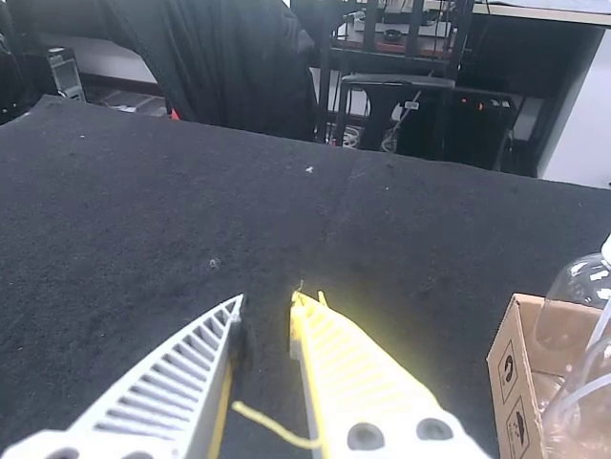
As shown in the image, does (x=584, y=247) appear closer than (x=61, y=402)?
No

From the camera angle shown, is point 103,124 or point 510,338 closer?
point 510,338

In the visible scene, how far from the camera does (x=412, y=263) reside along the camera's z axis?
0.336 meters

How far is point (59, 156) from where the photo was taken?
0.459 metres

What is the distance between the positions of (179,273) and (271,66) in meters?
0.683

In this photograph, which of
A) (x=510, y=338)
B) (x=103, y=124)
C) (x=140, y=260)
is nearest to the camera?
(x=510, y=338)

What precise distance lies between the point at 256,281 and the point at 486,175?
0.879 ft

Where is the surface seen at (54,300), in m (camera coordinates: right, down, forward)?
(-0.166, 0.053, 0.302)

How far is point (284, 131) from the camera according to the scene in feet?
3.302

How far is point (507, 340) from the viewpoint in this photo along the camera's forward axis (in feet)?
0.784

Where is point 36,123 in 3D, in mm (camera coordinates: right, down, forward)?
(-306, -119, 517)

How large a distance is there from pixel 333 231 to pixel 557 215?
0.202 meters

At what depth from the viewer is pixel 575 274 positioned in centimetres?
20.0

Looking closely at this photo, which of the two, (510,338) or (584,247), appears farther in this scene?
(584,247)

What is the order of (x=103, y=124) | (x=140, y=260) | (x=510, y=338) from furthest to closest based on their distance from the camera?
(x=103, y=124), (x=140, y=260), (x=510, y=338)

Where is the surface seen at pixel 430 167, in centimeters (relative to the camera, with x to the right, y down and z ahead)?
(14.0, -5.9, 45.0)

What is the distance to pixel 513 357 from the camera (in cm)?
22.6

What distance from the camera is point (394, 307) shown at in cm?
30.0

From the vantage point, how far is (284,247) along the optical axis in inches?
13.74

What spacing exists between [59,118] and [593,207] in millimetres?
585

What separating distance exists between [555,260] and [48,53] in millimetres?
1918

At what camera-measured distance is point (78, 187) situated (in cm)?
41.3

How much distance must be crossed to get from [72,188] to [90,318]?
0.172 metres
